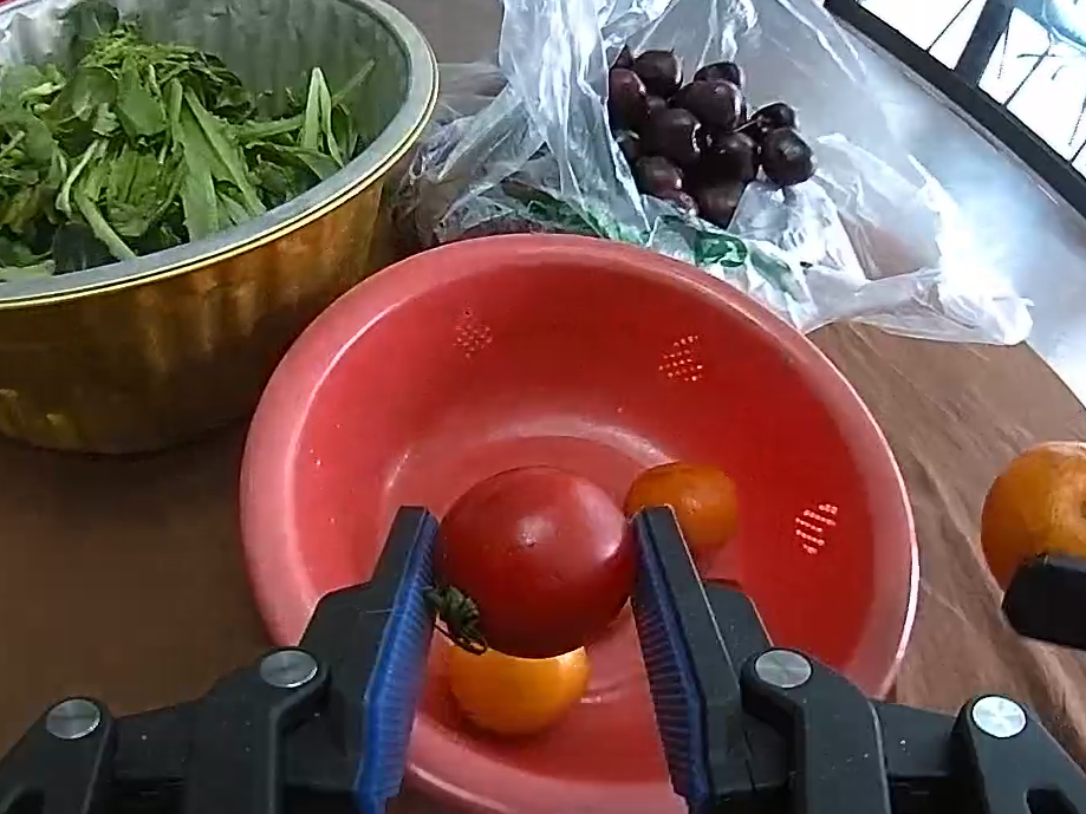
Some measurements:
1. the red tomato located at (539, 545), width
I'd estimate 0.027 m.
2. Need the closer of the red colander bowl and the red tomato located at (539, 545) to the camera.
Pretty sure it's the red tomato.
